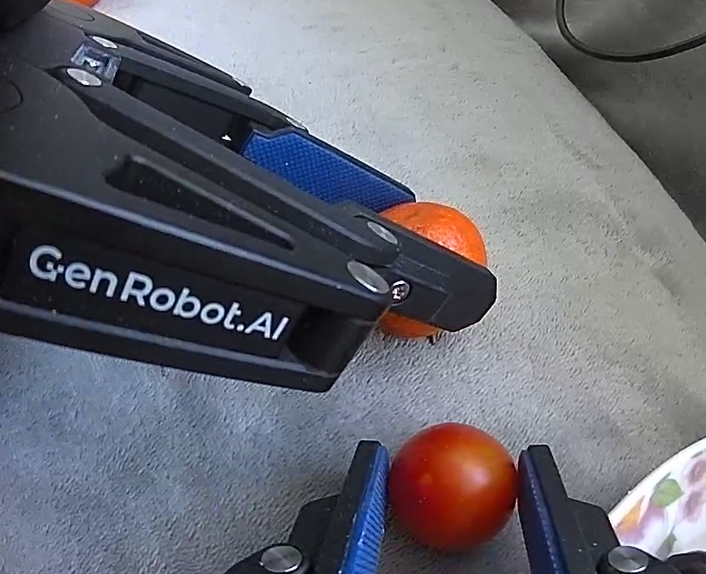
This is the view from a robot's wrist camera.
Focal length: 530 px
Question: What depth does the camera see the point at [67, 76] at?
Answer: around 0.070 meters

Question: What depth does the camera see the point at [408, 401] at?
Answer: around 0.144 meters

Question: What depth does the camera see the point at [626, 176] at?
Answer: around 0.201 meters

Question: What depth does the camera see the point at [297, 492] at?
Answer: around 0.128 meters

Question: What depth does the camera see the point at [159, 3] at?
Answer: around 0.248 meters

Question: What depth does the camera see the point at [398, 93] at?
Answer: around 0.214 meters

